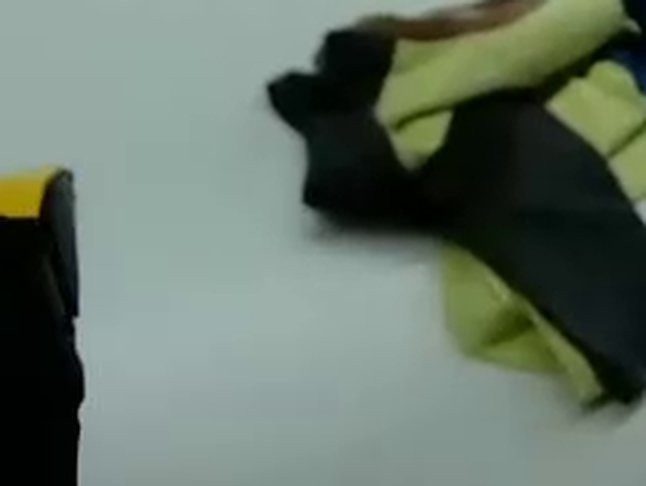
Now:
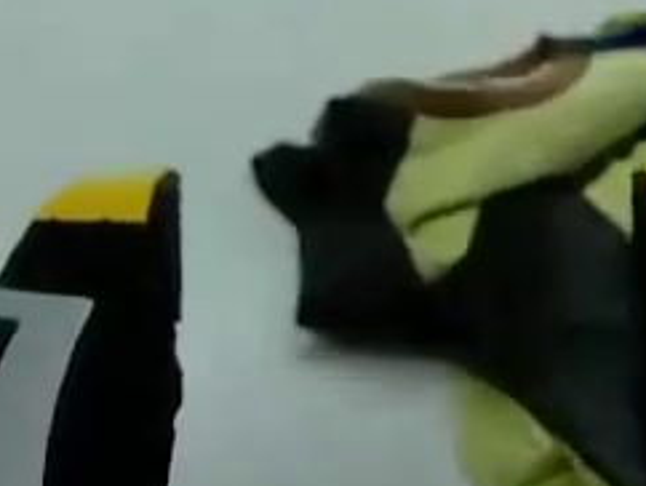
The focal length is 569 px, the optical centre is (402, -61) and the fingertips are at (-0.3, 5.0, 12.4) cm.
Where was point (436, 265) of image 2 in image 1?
[416, 156]
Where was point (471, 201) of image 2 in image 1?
[444, 106]
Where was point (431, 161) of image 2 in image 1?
[410, 76]
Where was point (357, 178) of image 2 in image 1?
[350, 92]
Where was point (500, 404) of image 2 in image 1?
[471, 268]
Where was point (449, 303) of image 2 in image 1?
[430, 188]
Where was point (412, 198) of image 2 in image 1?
[395, 105]
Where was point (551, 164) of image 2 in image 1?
[509, 78]
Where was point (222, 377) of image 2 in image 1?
[242, 252]
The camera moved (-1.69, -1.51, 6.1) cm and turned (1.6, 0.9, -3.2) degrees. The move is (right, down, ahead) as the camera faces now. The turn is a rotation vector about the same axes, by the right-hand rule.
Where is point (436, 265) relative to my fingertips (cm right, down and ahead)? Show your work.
In image 1: (416, 156)
Lens distortion: too large to triangulate
Depth by eye ~ 19.5 cm
Right of the camera ~ 1.3 cm
Down from the camera ~ 12.7 cm
From the fingertips = (right, down, depth) - fingertips = (1.3, 12.7, 19.5) - (-0.3, 5.0, 12.4) = (1.6, 7.7, 7.1) cm
Between the fingers? no
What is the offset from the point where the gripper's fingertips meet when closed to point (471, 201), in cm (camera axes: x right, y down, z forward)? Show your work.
In image 1: (444, 106)
Lens distortion: too large to triangulate
Depth by eye ~ 22.2 cm
Right of the camera ~ 2.9 cm
Down from the camera ~ 11.1 cm
From the fingertips = (right, down, depth) - fingertips = (2.9, 11.1, 22.2) - (-0.3, 5.0, 12.4) = (3.2, 6.1, 9.8) cm
Between the fingers? no
